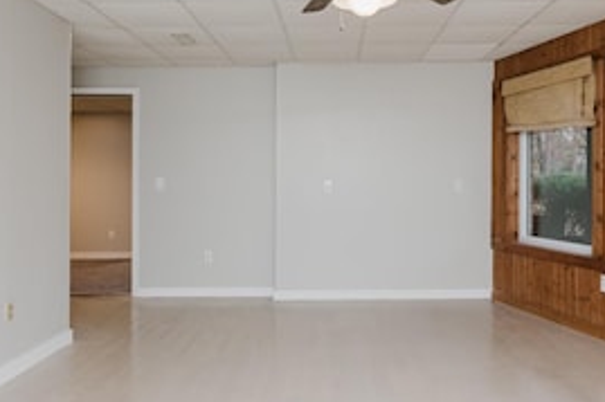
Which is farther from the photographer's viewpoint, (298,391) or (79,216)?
(79,216)

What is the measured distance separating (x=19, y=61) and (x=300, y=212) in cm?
310

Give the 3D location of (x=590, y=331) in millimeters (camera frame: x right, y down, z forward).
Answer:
(2294, 1024, 4746)

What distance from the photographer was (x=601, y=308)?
463cm

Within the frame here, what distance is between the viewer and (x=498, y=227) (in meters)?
6.07

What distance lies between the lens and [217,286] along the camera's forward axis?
6622 mm

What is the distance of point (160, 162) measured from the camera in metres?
6.58

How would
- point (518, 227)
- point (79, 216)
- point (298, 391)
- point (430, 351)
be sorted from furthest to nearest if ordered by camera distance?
point (79, 216), point (518, 227), point (430, 351), point (298, 391)

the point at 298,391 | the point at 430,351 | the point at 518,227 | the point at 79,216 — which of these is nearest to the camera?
the point at 298,391

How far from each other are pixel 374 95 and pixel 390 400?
352 centimetres

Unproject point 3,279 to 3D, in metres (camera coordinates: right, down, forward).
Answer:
(-1.84, 0.48, 3.94)

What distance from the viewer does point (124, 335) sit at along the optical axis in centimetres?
504

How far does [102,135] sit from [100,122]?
0.21 meters

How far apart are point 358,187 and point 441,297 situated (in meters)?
1.41

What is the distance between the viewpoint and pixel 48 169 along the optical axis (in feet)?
14.7

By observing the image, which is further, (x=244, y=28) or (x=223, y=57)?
(x=223, y=57)

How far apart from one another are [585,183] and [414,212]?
1.74 meters

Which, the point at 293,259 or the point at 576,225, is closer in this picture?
the point at 576,225

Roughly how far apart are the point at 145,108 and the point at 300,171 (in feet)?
5.89

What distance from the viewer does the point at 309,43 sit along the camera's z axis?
5.29 metres

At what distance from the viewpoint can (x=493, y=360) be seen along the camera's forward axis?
13.7 feet

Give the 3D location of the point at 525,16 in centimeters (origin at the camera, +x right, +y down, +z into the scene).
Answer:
(167, -138, 436)

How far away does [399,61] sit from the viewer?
6070 mm
